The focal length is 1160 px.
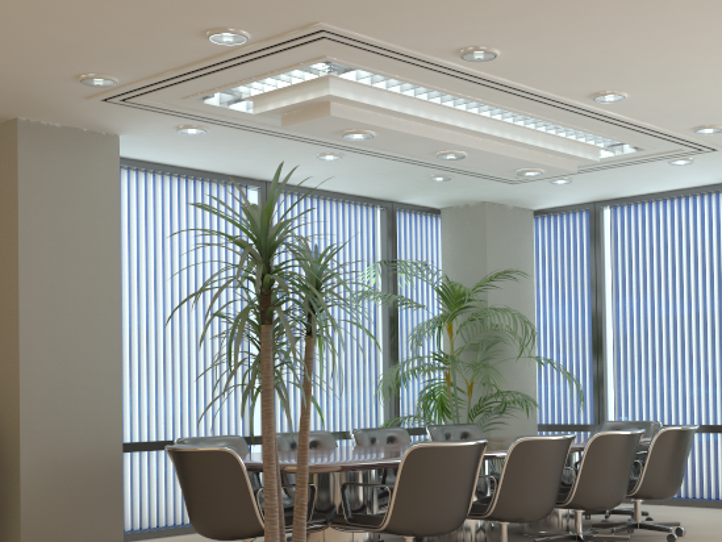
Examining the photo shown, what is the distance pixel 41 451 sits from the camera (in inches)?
315

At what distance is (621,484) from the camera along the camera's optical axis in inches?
305

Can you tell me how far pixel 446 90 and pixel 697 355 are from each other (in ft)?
15.9

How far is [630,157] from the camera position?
9.51 metres

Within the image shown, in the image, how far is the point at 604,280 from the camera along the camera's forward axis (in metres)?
11.6

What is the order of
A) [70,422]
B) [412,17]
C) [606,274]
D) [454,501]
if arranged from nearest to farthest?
[412,17] < [454,501] < [70,422] < [606,274]

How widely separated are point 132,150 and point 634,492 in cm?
462

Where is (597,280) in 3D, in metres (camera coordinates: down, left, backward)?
(0.10, -2.40, -11.63)

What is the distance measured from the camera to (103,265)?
27.8 ft

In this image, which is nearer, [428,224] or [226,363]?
[226,363]

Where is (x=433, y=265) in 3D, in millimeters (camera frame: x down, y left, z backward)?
(-59, -765, -12226)

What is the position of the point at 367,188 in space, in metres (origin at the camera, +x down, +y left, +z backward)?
(-0.76, -0.07, -10.93)

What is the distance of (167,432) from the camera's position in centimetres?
963

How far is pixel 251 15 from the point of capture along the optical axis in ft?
19.7

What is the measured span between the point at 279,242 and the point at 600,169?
235 inches

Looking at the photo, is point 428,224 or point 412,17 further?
point 428,224

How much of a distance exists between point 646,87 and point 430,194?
4066 mm

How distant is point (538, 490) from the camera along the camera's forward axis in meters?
7.06

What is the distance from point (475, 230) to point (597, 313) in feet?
4.90

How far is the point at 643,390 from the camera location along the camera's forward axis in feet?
37.0

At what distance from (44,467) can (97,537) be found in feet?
2.16

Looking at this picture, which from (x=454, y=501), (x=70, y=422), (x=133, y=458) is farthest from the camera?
(x=133, y=458)
